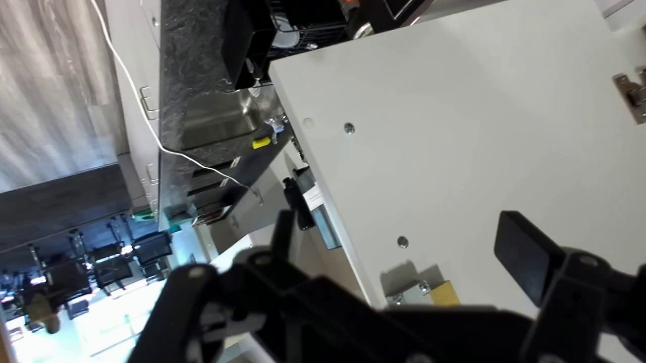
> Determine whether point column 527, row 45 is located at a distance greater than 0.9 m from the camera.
No
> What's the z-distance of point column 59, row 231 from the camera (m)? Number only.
5.190
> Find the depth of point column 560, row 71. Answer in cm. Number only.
38.7
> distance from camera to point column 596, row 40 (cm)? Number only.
41.6
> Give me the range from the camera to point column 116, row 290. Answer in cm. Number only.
554.4
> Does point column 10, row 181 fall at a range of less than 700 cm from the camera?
Yes
